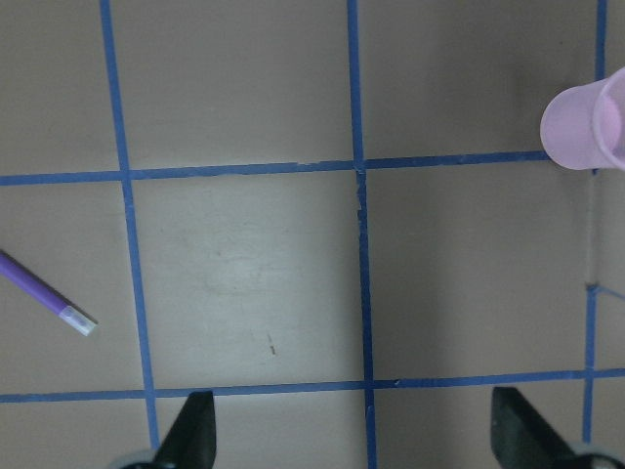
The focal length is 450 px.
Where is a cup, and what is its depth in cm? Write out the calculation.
Location: (582, 132)
Opposite edges: (582, 86), (582, 168)
Size in pixels = 168 - 86 = 82 px
True size ≈ 7.5 cm
Distance from the camera = focal length · true size / size in pixels = 450 · 7.5 / 82 = 41.2 cm
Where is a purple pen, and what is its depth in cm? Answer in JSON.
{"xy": [12, 269], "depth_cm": 47.0}
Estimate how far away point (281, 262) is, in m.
0.478
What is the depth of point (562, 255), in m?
0.475
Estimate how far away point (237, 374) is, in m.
0.497
